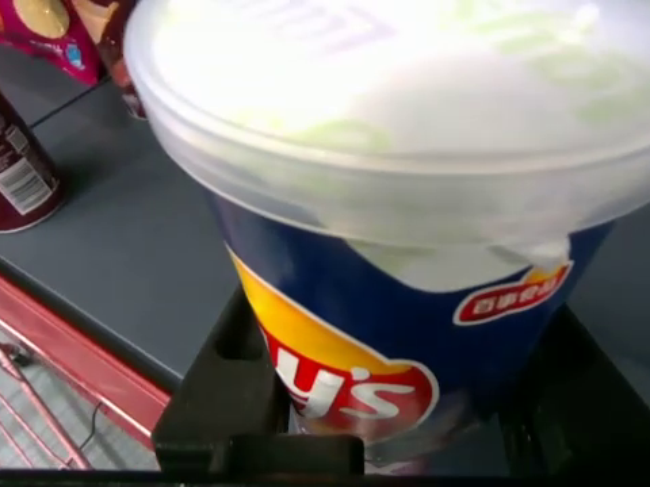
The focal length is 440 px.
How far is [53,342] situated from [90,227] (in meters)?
0.081

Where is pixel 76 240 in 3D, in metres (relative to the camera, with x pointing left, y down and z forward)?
(0.168, -0.002, 0.314)

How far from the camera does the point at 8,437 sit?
1.117 meters

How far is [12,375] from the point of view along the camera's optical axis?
1.183m

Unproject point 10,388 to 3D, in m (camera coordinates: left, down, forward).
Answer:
(0.815, 0.380, 1.205)

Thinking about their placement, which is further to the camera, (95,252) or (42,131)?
(42,131)

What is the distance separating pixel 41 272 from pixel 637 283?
0.377 m

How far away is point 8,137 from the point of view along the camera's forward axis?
0.283m

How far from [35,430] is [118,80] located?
3.680 ft

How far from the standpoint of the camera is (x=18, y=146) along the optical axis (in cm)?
29.1

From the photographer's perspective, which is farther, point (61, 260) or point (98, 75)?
point (98, 75)

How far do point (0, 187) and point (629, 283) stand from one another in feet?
1.303

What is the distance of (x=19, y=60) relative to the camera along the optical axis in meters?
0.477

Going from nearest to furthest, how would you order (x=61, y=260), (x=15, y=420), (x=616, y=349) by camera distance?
(x=616, y=349) → (x=61, y=260) → (x=15, y=420)

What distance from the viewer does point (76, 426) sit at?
1130 millimetres

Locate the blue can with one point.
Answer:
(432, 271)

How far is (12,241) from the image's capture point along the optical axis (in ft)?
1.037

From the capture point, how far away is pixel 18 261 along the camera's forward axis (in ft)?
0.996
